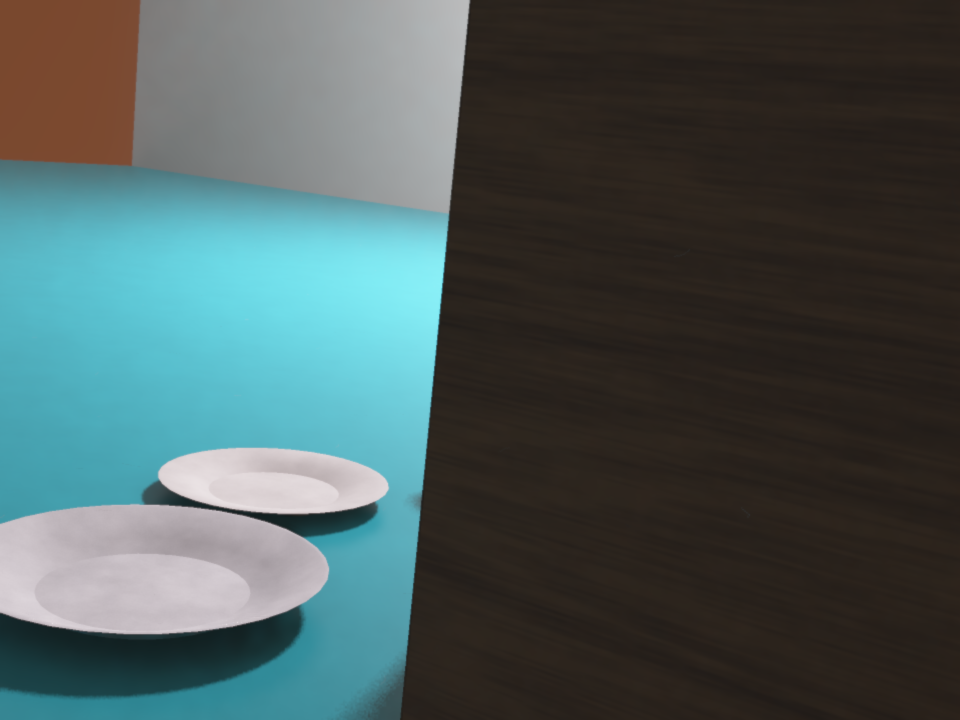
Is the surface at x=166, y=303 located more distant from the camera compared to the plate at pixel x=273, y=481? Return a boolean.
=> True
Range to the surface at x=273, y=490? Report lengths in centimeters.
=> 106.4cm
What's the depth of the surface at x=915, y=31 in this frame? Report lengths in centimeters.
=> 38.6cm
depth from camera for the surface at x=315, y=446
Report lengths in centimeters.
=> 123.4cm
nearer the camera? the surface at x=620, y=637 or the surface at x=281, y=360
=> The surface at x=620, y=637
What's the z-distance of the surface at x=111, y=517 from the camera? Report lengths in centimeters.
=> 90.8cm
